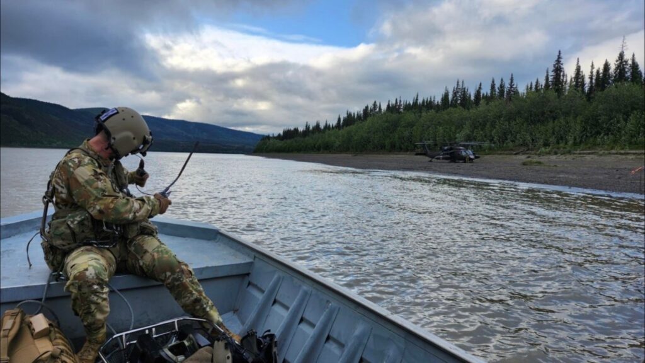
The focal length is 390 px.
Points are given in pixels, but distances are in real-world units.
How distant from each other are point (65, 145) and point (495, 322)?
8459 cm

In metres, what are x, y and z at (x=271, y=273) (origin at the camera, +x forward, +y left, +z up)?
(4.00, 0.53, -0.95)

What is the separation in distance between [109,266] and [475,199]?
73.4 feet

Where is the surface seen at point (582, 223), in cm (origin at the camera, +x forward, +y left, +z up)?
(1541, -1026, -165)

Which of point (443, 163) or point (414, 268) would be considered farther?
point (443, 163)

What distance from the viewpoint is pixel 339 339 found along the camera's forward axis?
3.02 metres

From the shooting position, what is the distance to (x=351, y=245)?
466 inches

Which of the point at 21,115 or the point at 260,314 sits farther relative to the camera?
the point at 21,115

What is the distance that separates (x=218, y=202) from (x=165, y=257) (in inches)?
726

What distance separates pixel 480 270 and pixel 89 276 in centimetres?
881

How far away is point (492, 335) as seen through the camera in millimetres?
6148

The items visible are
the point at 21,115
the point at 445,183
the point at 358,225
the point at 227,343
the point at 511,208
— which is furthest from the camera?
the point at 21,115

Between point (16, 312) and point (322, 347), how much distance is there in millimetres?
2218

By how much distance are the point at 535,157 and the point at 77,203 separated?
56.0m

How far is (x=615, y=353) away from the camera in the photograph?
221 inches

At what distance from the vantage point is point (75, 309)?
287 centimetres

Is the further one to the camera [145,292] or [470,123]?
[470,123]

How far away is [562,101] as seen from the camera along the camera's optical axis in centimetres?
6600

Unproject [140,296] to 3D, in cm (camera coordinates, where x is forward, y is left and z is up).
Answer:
(358, 167, -105)

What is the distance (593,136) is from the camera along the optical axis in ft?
173

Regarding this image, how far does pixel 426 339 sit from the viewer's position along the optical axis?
2434mm

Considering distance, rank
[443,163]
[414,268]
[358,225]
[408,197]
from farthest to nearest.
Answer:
[443,163], [408,197], [358,225], [414,268]

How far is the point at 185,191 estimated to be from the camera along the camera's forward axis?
27234 millimetres
